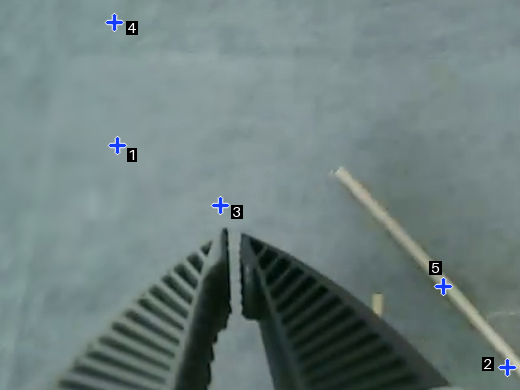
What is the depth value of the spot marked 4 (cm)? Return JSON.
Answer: {"estimate_cm": 43.0}
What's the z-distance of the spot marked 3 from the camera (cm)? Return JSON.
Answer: {"estimate_cm": 37.4}
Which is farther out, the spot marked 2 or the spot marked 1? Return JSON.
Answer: {"estimate": "spot marked 1"}
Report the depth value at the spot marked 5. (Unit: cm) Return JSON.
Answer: {"estimate_cm": 35.1}
